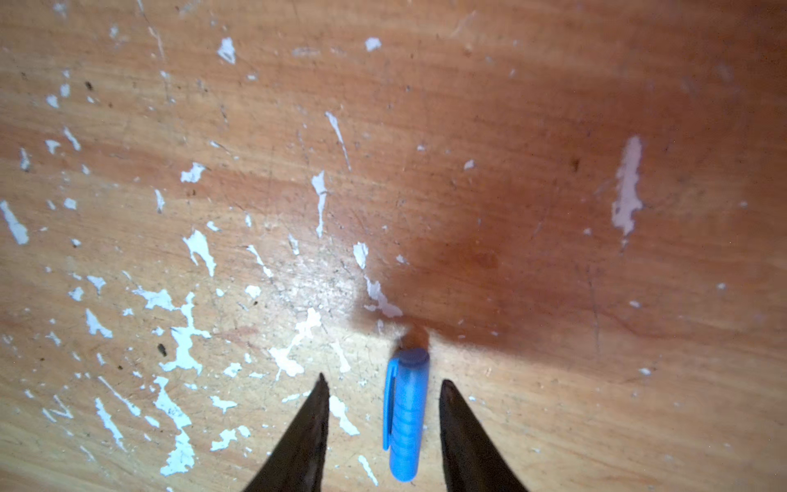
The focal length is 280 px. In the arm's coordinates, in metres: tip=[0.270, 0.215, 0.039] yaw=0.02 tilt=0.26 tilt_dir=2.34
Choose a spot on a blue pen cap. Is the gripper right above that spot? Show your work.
Blue pen cap: pixel (408, 366)
Spot straight below the gripper: (390, 352)
Offset right in the image ≈ 0.008 m
Offset up in the image ≈ 0.002 m
Image right, in the arm's axes = (cos(yaw), sin(yaw)) = (cos(0.02), sin(0.02)) = (1.000, 0.020)
Image up, in the arm's axes = (-sin(yaw), cos(yaw)) = (-0.020, 1.000)
Move = offset right × image right + offset up × image up = 0.008 × (1.000, 0.020) + 0.002 × (-0.020, 1.000) = (0.008, 0.002) m
Target = tip + move = (0.270, 0.215) + (0.008, 0.002) = (0.278, 0.217) m
Distance to move = √(0.008² + 0.002²) = 0.008 m
Lined up (within 0.02 m)? 0.008 < 0.02, so yes
